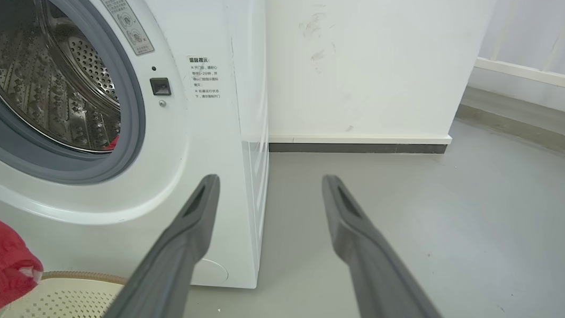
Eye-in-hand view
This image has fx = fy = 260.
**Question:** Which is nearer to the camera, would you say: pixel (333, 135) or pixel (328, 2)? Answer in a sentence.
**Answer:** In the comparison between pixel (333, 135) and pixel (328, 2), the closer to the camera is pixel (328, 2).

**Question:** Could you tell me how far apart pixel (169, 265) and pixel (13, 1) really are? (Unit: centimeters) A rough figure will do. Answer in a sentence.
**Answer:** The distance from pixel (169, 265) to pixel (13, 1) is 74 cm.

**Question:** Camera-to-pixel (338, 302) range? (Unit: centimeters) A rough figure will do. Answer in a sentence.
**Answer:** In camera coordinates, pixel (338, 302) has a depth of 57 cm.

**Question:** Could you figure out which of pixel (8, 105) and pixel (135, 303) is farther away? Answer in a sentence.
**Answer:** In terms of distance to the camera, between pixel (8, 105) and pixel (135, 303) the larger belongs to pixel (8, 105).

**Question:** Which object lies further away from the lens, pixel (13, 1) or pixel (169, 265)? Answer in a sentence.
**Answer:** Measured from the camera, the farther of pixel (13, 1) and pixel (169, 265) is pixel (13, 1).

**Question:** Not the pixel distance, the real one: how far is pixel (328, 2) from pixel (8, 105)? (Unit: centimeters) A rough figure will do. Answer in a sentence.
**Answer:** distance from pixel (328, 2) to pixel (8, 105) is roughly 81 cm

